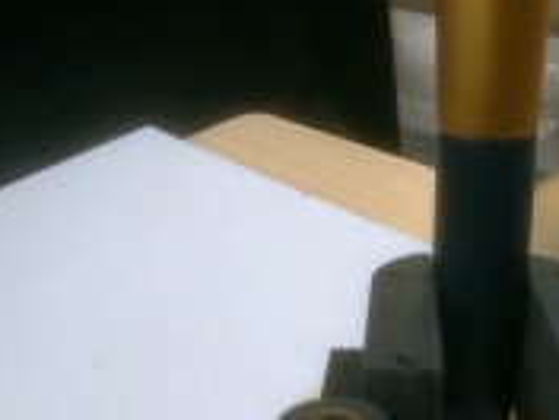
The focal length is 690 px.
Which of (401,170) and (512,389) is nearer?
(512,389)

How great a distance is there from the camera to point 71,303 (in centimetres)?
38.7

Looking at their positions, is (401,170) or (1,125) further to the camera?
(1,125)

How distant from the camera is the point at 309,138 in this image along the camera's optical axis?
55.9cm

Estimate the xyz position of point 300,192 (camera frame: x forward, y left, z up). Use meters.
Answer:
(0.446, -0.015, 0.011)

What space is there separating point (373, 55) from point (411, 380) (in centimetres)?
129.4

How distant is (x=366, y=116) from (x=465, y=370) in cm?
128.3

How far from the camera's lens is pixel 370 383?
0.071 metres

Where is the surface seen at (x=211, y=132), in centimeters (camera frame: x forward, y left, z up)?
(60.0, 5.2, 6.3)

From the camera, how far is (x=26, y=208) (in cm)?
49.7

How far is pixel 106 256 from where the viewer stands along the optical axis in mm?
424

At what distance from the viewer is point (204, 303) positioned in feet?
1.192

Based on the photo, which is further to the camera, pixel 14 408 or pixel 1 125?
pixel 1 125

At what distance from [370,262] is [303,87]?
900mm

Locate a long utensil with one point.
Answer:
(490,125)

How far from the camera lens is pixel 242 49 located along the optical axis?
1121mm

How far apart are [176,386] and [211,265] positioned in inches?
3.65

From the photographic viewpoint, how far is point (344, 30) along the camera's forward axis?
1263 mm
